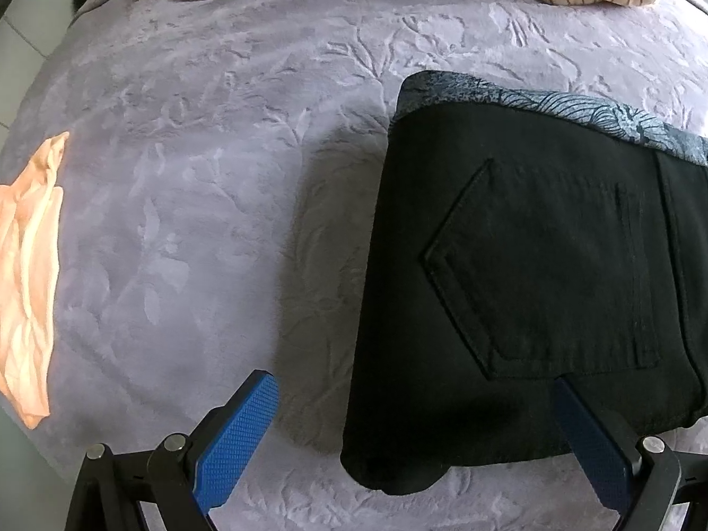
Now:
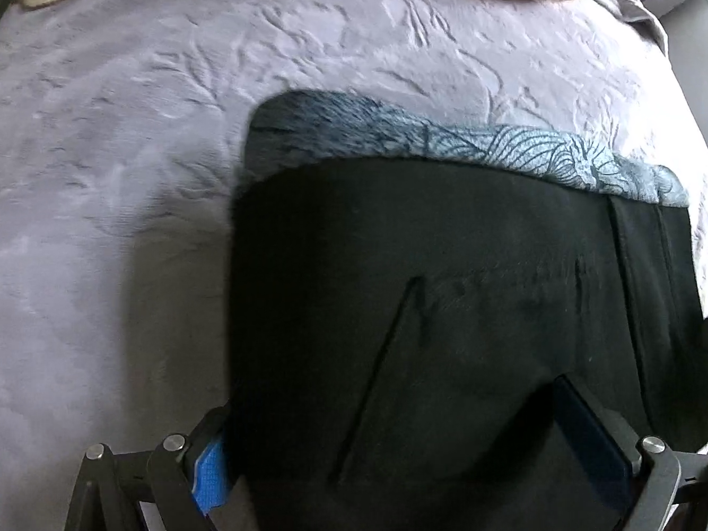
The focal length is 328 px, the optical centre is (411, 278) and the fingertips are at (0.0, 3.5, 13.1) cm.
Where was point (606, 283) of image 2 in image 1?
[647, 210]
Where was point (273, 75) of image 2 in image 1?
[415, 63]
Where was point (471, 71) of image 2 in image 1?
[556, 64]
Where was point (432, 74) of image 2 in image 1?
[526, 65]
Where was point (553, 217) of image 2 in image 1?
[596, 152]
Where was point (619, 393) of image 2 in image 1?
[655, 301]
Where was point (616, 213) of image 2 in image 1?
[661, 164]
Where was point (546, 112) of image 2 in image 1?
[617, 95]
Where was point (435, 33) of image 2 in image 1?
[532, 36]
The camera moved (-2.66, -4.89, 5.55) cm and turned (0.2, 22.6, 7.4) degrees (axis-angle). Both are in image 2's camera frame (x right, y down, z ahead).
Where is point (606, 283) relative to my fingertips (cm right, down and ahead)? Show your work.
In image 1: (647, 210)
Lens distortion: too large to triangulate
Depth by eye ≈ 11.9 cm
Right of the camera ≈ 8.1 cm
Down from the camera ≈ 0.2 cm
Offset = (right, down, depth) - fingertips = (8.1, 0.2, 11.9) - (0.0, 3.5, 13.1) = (8.1, -3.3, -1.2) cm
If I closed now, would that point be between the fingertips? no
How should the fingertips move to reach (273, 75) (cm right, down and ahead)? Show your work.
In image 1: (415, 63)
Lens distortion: too large to triangulate
Depth by eye ≈ 12.2 cm
Right of the camera ≈ -6.5 cm
Down from the camera ≈ -9.5 cm
Offset = (right, down, depth) - fingertips = (-6.5, -9.5, 12.2) - (0.0, 3.5, 13.1) = (-6.5, -13.0, -0.9) cm
If I closed now, would that point be between the fingertips? no
